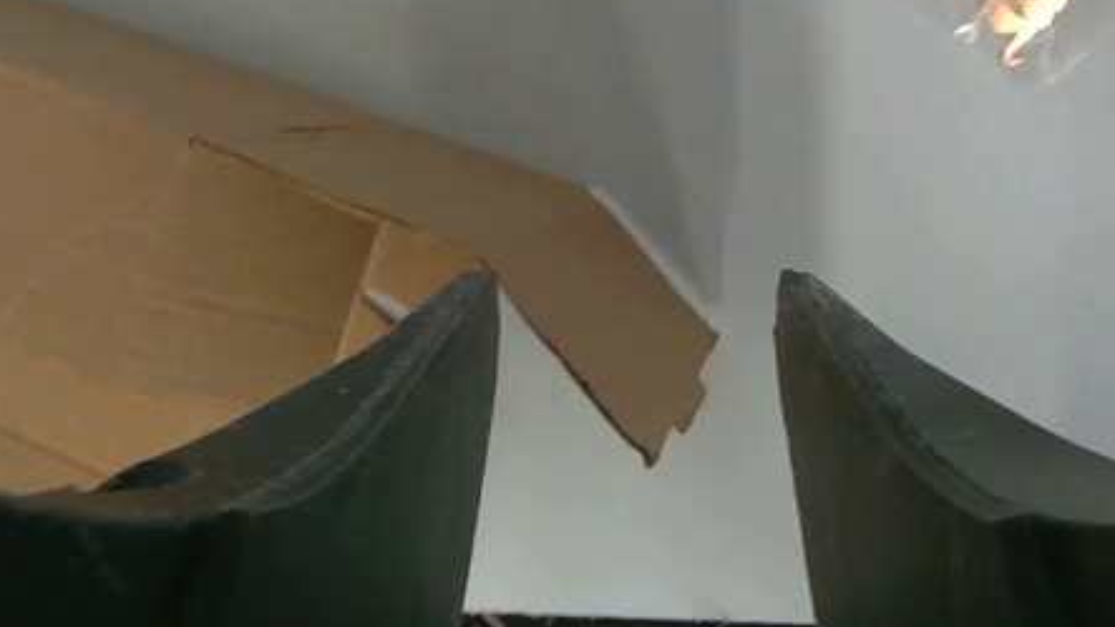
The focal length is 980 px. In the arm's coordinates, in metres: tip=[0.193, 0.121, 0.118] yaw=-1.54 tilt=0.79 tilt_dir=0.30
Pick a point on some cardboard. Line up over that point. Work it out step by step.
Cardboard: at (104, 237)
Spot straight below the gripper: (742, 180)
Error right in the image: about -0.110 m
Error up in the image: about -0.001 m
Image right, in the arm's axes = (cos(yaw), sin(yaw)) = (cos(-1.54), sin(-1.54)) = (0.031, -1.000)
Image up, in the arm's axes = (-sin(yaw), cos(yaw)) = (1.000, 0.031)
Move = error right * image right + error up * image up = -0.110 * (0.031, -1.000) + (-0.001) * (1.000, 0.031) = (-0.004, 0.110) m
Goal = tip + move = (0.193, 0.121) + (-0.004, 0.110) = (0.189, 0.231) m
Length of the move = sqrt((-0.004)^2 + 0.110^2) = 0.110 m
Lined up already (within 0.02 m)? 0.110 >= 0.02, so no
